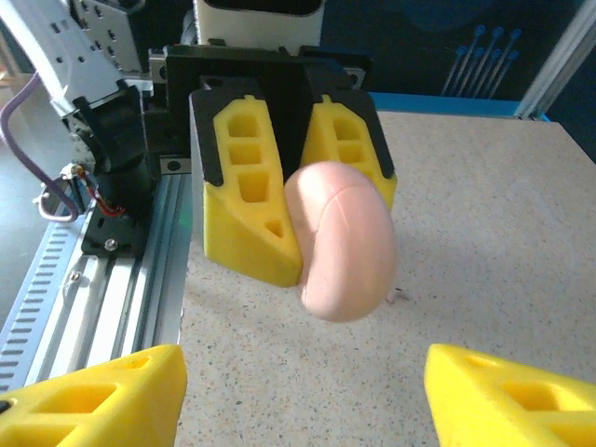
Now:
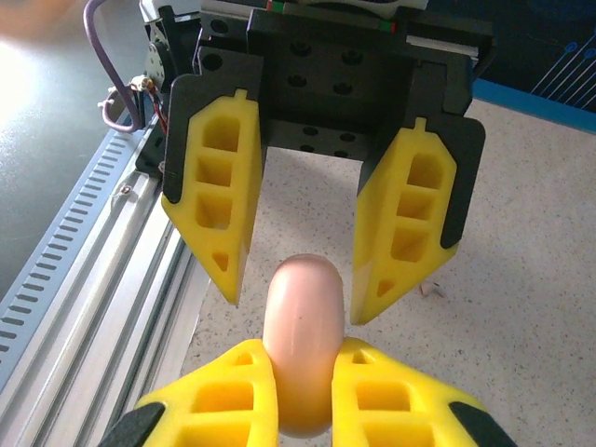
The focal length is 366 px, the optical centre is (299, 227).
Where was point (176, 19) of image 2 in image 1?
[91, 106]
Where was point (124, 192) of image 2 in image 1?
[74, 279]
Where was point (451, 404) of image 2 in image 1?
on the gripper
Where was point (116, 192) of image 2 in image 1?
[66, 281]
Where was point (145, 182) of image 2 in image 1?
[94, 264]
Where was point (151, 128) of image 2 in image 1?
[91, 210]
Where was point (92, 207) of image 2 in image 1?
[44, 302]
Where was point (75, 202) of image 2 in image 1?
[25, 302]
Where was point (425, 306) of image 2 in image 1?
[394, 313]
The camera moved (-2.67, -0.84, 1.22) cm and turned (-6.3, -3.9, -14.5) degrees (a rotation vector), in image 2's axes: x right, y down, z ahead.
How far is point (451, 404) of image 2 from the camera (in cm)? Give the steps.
In image 1: it moves with the camera, so can't triangulate
Depth ≈ 6.1 cm
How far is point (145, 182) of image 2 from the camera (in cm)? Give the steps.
In image 1: (94, 264)
Lens distortion: small
With the camera's turn undone = (94, 264) rotated by (6.3, 3.9, 14.5) degrees = (127, 176)
Disparity in x = 127 - 145 = -18 px
Pixels from centre = 127 - 299 = -172 px
Depth = (focal length × move right - pixels from centre × move ahead) / disparity = (366 × (-2.67) - (-172) × 1.22) / (-18) = (-977.22 - (-209.84)) / (-18) = -767.38 / (-18) = 42.6 cm
